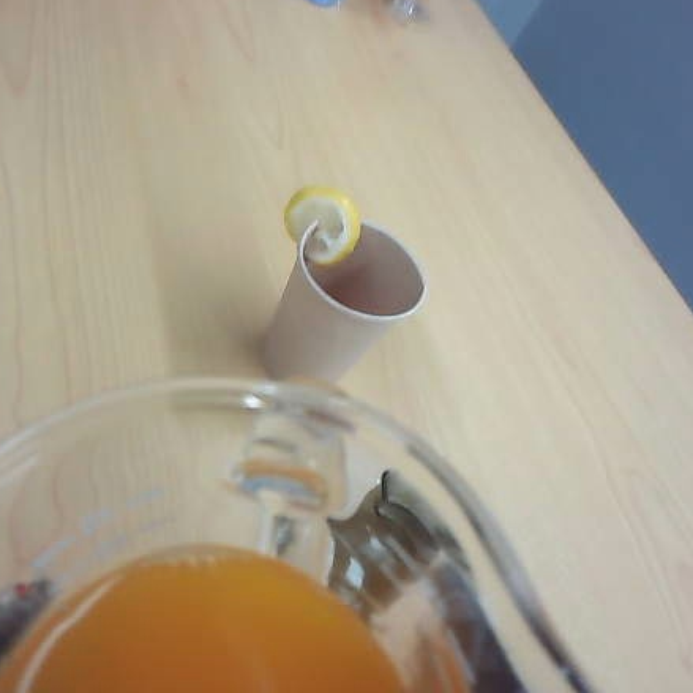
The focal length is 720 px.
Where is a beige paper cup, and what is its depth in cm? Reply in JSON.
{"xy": [337, 307], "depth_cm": 35.9}
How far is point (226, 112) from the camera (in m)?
0.586
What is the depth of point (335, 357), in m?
0.398
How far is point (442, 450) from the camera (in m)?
0.452
